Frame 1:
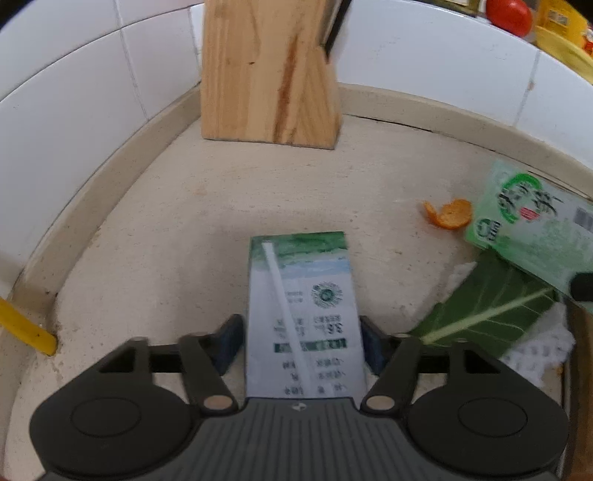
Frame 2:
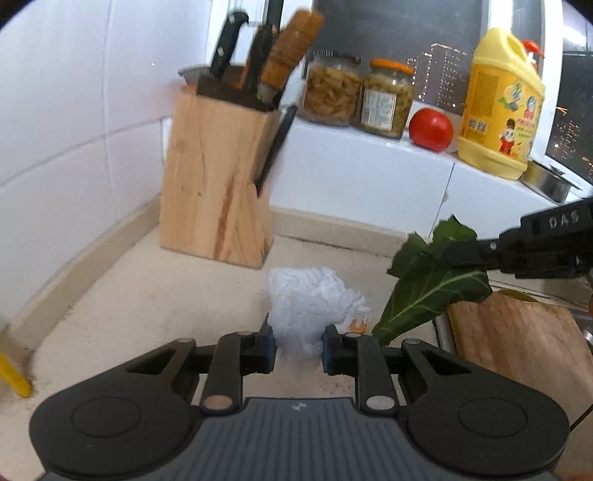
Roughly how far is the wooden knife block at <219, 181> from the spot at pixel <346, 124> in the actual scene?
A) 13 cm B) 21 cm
B)
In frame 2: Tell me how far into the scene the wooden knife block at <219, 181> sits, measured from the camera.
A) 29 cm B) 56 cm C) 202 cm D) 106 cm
A)
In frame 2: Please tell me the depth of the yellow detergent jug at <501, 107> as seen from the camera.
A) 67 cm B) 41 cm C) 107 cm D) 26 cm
D)
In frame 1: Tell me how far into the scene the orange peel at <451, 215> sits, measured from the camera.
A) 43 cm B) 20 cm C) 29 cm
B)
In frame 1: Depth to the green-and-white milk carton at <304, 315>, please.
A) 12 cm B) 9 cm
A)
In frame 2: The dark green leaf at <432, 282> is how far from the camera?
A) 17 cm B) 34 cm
A)
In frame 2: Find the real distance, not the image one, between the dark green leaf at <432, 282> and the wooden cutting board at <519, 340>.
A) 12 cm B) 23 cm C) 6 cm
B)
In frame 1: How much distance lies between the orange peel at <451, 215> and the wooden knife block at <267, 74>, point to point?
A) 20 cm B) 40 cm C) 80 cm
A)
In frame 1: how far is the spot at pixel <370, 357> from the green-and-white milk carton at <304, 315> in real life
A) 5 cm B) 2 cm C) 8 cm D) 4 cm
D)
